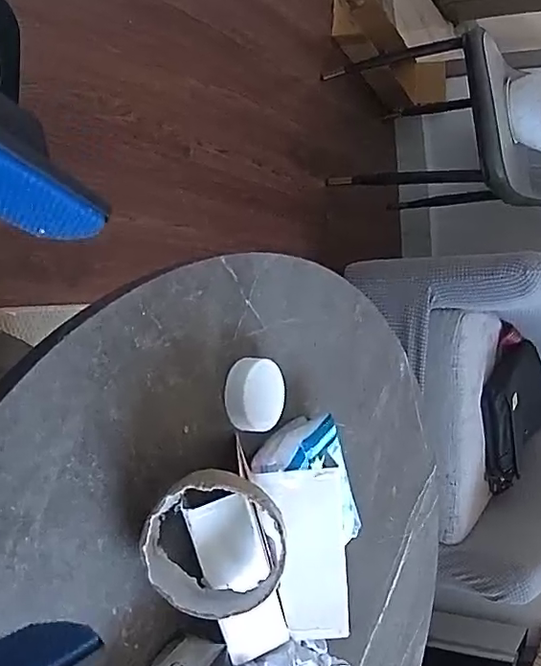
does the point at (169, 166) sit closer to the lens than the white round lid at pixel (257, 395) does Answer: no
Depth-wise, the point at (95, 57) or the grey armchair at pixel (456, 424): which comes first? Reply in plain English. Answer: That's the point at (95, 57).
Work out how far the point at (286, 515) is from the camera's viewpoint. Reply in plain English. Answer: Estimated at 202 mm.
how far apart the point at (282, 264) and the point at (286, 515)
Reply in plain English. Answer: Straight line: 121 mm.
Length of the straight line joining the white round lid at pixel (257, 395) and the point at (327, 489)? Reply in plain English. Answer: They're about 54 mm apart.
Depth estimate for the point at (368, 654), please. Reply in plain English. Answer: Approximately 360 mm.
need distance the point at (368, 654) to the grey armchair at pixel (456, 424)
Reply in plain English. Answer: About 781 mm apart.
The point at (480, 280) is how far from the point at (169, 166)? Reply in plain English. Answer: Estimated: 586 mm.
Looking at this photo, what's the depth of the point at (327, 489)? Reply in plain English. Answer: Estimated at 202 mm.
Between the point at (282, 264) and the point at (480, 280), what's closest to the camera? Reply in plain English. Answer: Closer: the point at (282, 264)
